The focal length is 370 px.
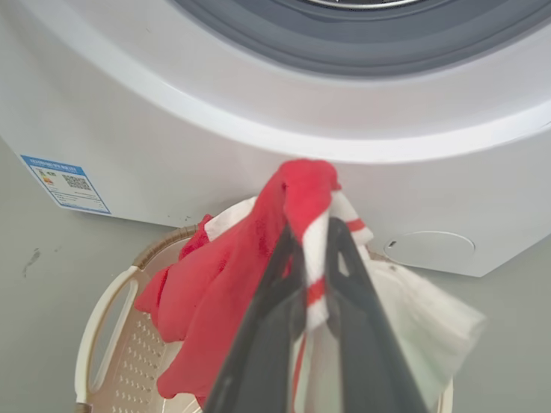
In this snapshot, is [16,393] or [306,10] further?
[16,393]

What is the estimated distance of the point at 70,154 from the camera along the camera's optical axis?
42.1 cm

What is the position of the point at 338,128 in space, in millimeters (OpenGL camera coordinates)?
(58, 72, -336)

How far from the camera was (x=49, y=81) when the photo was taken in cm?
33.0

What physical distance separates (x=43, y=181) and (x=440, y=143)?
18.28 inches

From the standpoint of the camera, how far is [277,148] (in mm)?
351

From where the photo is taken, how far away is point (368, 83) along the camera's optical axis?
29.3 cm

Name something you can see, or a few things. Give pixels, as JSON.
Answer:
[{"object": "basket", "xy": [98, 337]}, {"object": "clothes", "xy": [199, 301]}]

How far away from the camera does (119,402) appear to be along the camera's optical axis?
347mm

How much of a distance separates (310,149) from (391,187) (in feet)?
0.308

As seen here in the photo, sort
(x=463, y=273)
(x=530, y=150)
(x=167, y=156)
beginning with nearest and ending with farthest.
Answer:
(x=530, y=150) < (x=167, y=156) < (x=463, y=273)

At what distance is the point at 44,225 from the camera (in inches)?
21.72

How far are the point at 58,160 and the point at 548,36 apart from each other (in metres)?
0.476

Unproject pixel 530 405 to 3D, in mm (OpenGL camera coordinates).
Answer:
(341, -270, -446)

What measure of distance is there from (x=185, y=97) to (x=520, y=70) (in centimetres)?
27.4

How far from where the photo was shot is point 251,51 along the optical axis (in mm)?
290

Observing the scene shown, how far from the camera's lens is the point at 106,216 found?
22.02 inches
